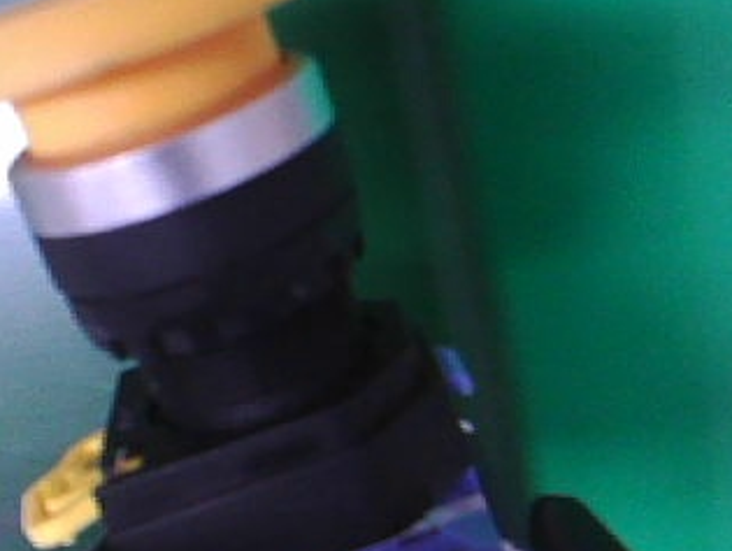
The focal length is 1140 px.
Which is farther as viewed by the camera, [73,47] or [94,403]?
[94,403]

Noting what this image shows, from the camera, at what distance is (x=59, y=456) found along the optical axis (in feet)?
0.603

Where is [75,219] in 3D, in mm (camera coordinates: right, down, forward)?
(-24, -5, 93)

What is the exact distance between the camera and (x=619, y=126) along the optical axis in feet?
0.711

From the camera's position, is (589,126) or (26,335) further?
(589,126)

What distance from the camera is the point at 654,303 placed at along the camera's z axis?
0.230 m

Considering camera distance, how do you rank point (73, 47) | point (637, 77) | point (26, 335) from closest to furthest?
point (73, 47)
point (26, 335)
point (637, 77)

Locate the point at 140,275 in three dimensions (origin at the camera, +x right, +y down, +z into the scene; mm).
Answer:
(-18, 0, 93)

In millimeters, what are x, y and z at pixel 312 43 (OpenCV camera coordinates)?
(-8, -35, 173)

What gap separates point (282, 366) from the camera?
3.83 inches

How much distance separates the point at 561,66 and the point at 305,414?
132mm

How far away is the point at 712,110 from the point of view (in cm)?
21.9

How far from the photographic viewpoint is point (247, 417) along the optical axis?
0.323ft

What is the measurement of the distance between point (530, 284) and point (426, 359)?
0.124m

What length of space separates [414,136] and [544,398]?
77mm

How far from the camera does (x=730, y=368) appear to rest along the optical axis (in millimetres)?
237

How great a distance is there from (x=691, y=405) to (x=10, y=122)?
0.146 meters

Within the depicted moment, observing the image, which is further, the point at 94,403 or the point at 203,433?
the point at 94,403

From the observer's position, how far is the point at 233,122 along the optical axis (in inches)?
3.57

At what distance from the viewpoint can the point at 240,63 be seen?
0.094 meters

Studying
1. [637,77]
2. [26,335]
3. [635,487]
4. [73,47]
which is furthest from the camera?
[635,487]

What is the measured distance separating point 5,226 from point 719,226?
0.135 metres

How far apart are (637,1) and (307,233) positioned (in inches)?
5.36
